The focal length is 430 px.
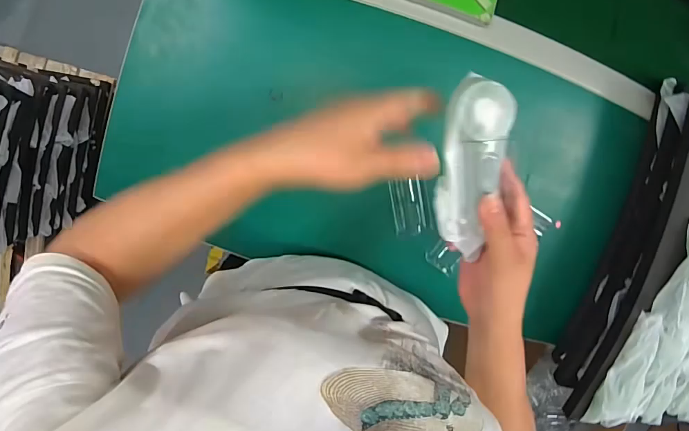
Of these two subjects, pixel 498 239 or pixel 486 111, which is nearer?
pixel 486 111

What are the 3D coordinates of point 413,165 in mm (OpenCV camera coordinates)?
(46, -32, 278)

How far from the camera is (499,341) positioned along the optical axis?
327 millimetres

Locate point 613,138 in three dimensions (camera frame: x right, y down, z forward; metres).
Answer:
(0.372, -0.091, 0.496)

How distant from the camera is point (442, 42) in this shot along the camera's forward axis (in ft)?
1.53

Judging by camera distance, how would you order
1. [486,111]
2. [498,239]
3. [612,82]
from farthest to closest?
[612,82] → [498,239] → [486,111]

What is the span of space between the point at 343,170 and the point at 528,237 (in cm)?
15.9

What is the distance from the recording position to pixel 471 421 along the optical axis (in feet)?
0.82

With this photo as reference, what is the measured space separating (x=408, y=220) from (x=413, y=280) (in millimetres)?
79

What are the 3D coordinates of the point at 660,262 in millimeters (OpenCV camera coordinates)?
(373, 70, 400)

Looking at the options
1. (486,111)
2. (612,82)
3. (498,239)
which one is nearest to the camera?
(486,111)

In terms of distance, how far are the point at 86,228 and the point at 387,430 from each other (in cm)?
24.0

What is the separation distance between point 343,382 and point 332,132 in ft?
0.53

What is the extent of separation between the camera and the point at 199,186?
0.910 feet

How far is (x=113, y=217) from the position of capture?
26.8 cm

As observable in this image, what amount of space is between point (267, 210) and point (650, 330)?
1.655 ft

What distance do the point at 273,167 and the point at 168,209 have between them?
7.9 centimetres

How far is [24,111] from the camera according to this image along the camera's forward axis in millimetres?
756

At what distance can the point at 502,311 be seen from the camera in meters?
0.32

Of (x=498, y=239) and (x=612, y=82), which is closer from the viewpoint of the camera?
(x=498, y=239)

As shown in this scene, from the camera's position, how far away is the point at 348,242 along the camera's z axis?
0.53 meters

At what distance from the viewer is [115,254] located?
26.5 cm
